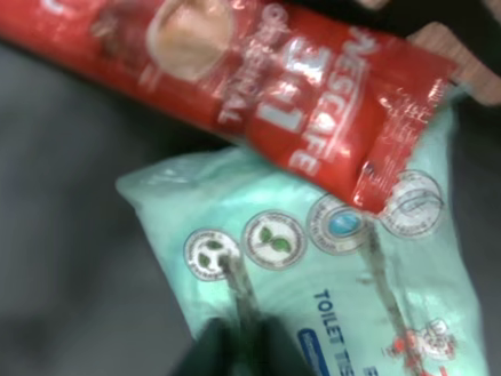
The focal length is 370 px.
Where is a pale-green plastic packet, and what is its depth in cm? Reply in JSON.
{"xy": [356, 274], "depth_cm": 8.2}
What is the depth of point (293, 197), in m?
0.078
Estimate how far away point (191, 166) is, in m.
0.084
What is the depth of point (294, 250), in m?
0.080
